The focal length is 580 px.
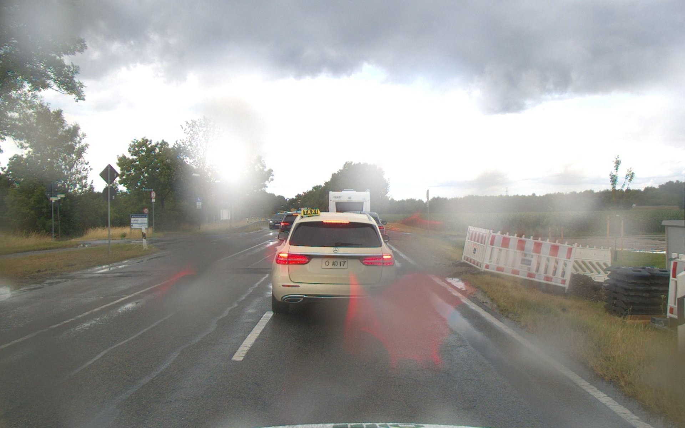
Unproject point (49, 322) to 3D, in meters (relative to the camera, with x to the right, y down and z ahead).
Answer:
(-4.20, 1.50, 8.09)

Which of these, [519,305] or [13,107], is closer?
[519,305]

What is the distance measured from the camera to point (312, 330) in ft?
24.5

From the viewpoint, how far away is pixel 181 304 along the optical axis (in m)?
9.50

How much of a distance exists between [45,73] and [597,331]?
24.7 metres

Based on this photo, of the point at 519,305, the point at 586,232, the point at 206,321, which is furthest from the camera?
the point at 586,232

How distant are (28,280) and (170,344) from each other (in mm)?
9262

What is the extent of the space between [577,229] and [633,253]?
76.0 feet

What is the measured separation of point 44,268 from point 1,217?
5148 cm

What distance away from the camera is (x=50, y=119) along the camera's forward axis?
29.1 m

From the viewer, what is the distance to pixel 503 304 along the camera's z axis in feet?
31.1

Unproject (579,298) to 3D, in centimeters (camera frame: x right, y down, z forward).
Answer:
(496, 179, 1233)

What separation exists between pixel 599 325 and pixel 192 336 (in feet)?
16.6

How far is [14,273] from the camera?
16903 millimetres

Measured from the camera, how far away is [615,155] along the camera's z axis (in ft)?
69.8

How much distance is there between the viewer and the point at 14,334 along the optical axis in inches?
294

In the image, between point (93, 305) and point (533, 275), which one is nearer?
point (93, 305)

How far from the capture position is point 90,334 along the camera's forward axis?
7.21 m

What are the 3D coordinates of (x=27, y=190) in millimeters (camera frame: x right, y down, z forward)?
(-34793, -2072, 62448)

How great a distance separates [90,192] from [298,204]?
67703 mm

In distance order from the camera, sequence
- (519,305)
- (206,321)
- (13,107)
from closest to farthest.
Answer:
(206,321)
(519,305)
(13,107)

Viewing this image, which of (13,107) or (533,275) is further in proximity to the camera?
(13,107)

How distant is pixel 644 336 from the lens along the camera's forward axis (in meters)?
6.62
